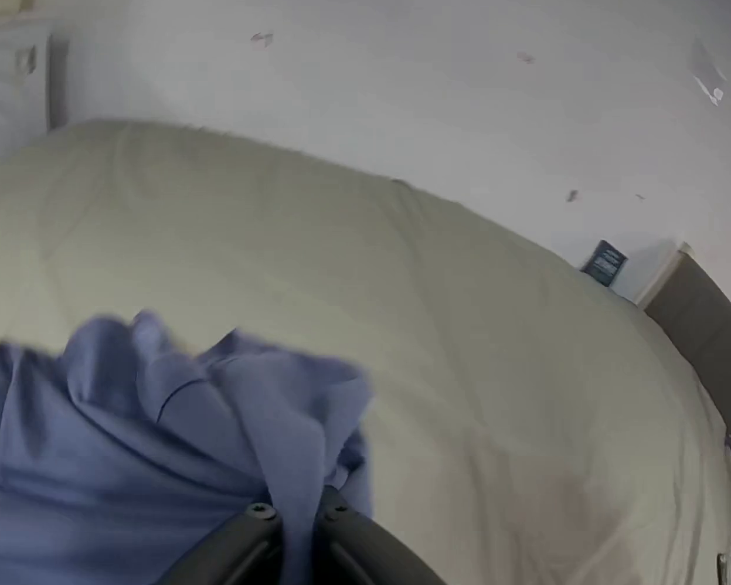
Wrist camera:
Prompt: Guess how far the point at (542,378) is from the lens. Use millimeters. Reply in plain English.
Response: That's 364 millimeters.

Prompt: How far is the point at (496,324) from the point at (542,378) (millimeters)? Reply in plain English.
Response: They're about 90 millimeters apart.

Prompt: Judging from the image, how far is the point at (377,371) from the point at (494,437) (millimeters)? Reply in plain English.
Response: Roughly 120 millimeters.

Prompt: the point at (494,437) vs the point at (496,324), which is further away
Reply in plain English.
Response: The point at (496,324), I'd say.

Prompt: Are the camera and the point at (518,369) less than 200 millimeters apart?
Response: Nope.

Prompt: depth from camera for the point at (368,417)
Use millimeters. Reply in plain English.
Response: 228 millimeters from the camera.

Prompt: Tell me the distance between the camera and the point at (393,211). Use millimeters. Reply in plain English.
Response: 578 millimeters from the camera.

